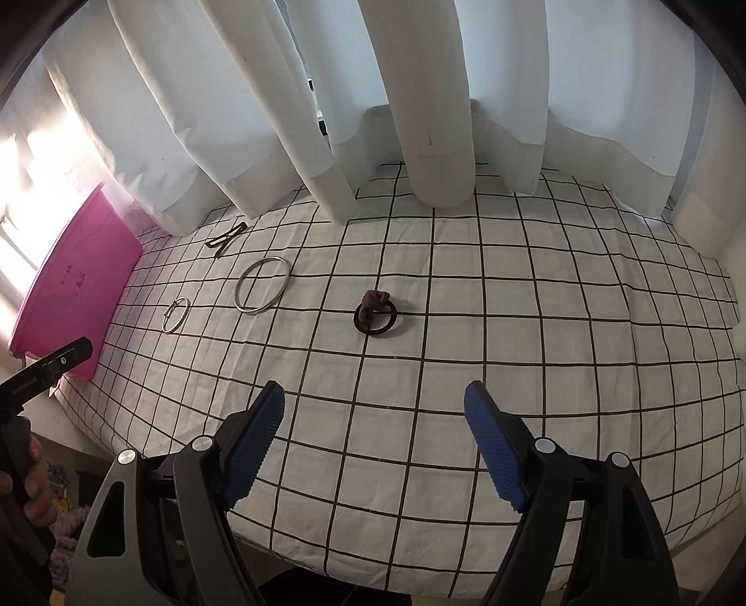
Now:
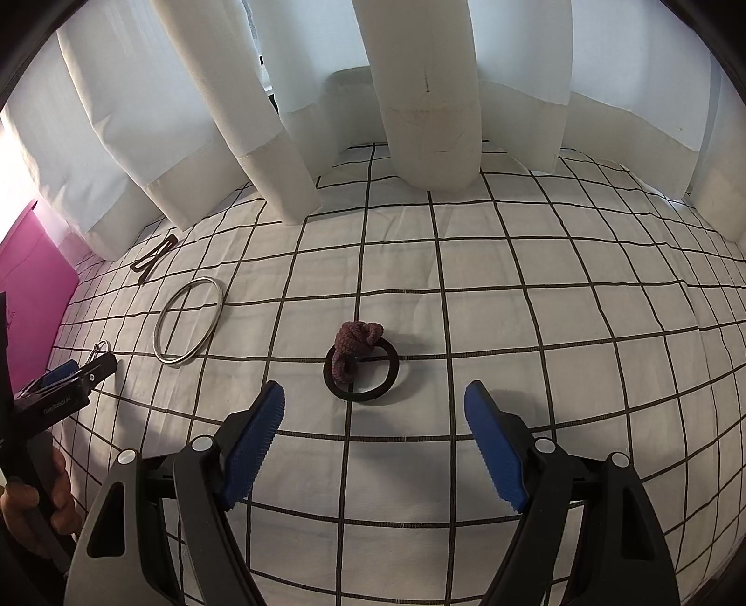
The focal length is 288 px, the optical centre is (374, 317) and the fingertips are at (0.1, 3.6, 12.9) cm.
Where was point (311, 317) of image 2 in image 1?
[348, 287]
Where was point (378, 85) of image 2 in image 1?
[399, 134]
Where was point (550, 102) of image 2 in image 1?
[527, 143]
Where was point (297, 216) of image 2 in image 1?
[342, 220]
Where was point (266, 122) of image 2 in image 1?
[322, 156]
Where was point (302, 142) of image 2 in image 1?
[346, 166]
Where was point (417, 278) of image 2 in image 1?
[415, 267]
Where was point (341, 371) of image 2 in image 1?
[363, 318]
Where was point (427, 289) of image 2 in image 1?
[420, 274]
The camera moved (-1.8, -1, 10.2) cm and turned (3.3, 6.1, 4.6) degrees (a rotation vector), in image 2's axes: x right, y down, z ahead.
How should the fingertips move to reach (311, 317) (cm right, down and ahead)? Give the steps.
Same point in image 1: (348, 287)
Lens distortion: too large to triangulate
Depth by eye ~ 15.9 cm
Right of the camera = (x - centre x) * depth / focal length = (311 - 374) * 15.9 / 288 = -3.5 cm
Down from the camera = (y - centre y) * depth / focal length = (317 - 317) * 15.9 / 288 = 0.0 cm
From the fingertips = (right, down, depth) - fingertips = (-3.5, 0.0, 15.9) - (0.1, 3.6, 12.9) = (-3.6, -3.6, 3.0) cm
If I closed now, would that point be between the fingertips? no
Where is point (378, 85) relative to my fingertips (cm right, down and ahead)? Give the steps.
Same point in image 1: (399, 134)
Lens distortion: too large to triangulate
Depth by eye ~ 14.4 cm
Right of the camera ~ 0.3 cm
Down from the camera ~ -15.4 cm
From the fingertips = (right, down, depth) - fingertips = (0.3, -15.4, 14.4) - (0.1, 3.6, 12.9) = (0.2, -19.0, 1.5) cm
If I closed now, would that point be between the fingertips? no
